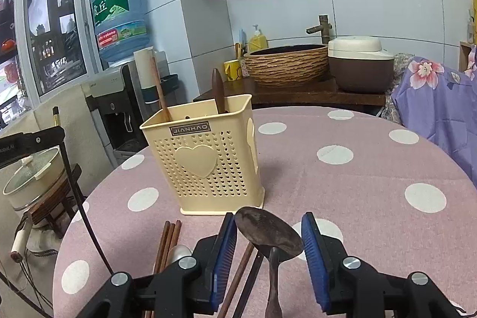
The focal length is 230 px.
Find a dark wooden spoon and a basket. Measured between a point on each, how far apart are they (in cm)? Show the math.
Dark wooden spoon: pixel (271, 245), depth ≈ 11.2 cm
Basket: pixel (208, 162), depth ≈ 28.2 cm
Offset across the image ≈ 8.6 cm
Depth offset = 28.2 - 11.2 = 17.0 cm
Total distance = sqrt(offset across the image^2 + depth offset^2) = sqrt(8.6^2 + 17.0^2) = 19.1 cm
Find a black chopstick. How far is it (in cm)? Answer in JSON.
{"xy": [244, 297], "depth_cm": 21.4}
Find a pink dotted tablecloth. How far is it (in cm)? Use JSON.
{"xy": [382, 162], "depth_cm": 38.5}
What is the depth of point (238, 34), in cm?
119.5
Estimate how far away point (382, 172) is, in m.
0.360
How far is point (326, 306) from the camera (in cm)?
6.6
